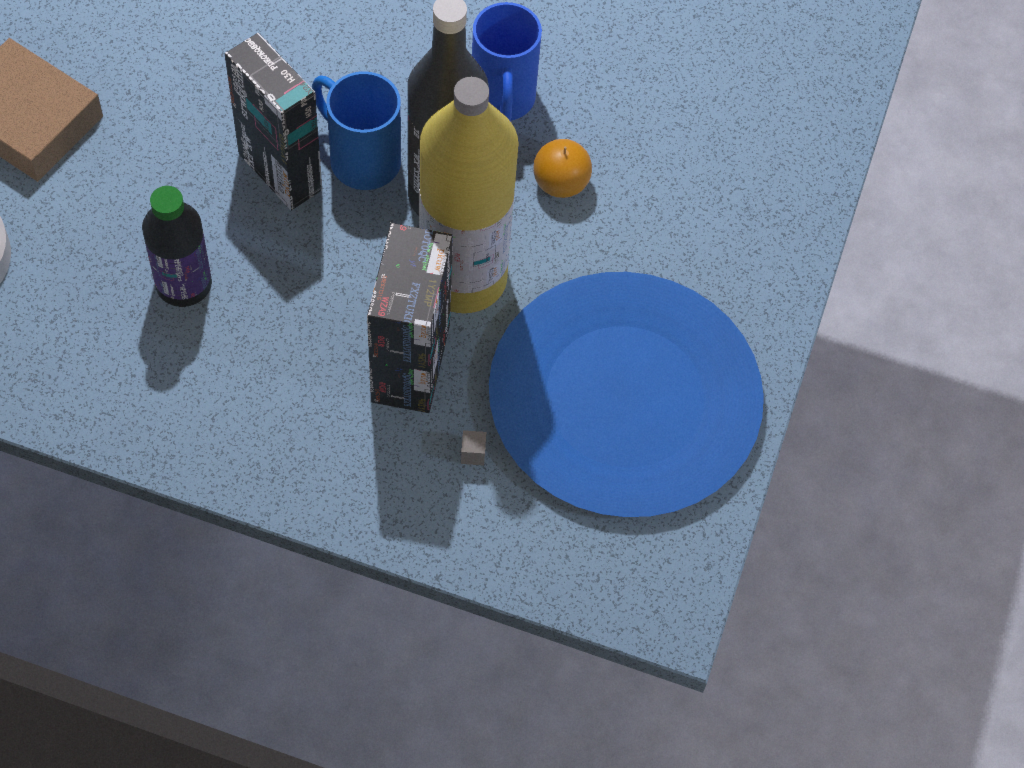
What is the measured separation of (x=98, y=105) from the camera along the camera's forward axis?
2.004 meters

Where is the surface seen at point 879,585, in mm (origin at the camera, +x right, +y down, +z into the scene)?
(466, 256, 2489)

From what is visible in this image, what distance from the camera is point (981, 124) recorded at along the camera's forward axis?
2824 millimetres

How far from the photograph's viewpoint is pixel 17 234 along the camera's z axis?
1.956 metres

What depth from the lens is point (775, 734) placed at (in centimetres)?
239.3

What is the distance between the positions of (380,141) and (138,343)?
30.8 centimetres

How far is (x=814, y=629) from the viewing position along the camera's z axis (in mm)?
2457

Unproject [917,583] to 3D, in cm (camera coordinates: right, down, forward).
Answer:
(51.5, 25.4, 249.2)

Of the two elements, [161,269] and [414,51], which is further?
[414,51]

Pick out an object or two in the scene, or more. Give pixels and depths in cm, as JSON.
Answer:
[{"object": "mug", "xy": [362, 110], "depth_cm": 199.4}]

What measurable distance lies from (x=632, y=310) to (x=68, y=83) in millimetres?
619

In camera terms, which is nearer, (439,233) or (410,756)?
(439,233)

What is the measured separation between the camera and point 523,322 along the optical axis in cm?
192.0

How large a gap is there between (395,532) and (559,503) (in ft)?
0.515

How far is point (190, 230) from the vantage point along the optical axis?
1.832 m

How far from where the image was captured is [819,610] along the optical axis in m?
2.469

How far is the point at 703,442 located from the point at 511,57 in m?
0.429
